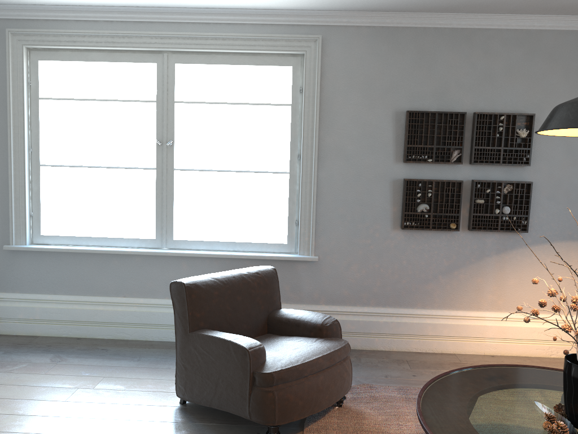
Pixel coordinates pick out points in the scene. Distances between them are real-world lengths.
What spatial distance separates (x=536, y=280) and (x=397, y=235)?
6.26ft

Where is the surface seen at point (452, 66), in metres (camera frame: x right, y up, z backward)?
(1.31, 1.18, -4.02)

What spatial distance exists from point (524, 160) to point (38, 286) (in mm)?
4186

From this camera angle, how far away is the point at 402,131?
4077 mm

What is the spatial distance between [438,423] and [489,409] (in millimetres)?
288

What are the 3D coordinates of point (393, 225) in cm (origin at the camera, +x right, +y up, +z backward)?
(87, -9, -415)

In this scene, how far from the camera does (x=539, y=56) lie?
13.1 ft

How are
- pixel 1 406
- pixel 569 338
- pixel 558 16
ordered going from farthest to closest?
pixel 569 338
pixel 558 16
pixel 1 406

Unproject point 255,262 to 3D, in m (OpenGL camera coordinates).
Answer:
(-0.28, -0.41, -4.22)

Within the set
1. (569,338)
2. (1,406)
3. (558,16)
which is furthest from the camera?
(569,338)

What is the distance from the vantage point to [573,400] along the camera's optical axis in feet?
6.52

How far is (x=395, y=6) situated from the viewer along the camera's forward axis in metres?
3.79

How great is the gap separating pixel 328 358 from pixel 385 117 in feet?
6.86

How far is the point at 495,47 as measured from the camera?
3993mm

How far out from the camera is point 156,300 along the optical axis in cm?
426

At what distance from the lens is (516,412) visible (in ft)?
6.98

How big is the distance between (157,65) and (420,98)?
2.17 metres

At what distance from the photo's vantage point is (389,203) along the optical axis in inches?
163

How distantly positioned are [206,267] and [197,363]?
54.4 inches

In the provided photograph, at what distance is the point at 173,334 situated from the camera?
4.25 meters

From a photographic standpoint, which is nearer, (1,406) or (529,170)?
(1,406)

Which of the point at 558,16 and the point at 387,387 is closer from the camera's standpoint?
the point at 387,387

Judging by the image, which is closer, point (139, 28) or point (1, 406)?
point (1, 406)
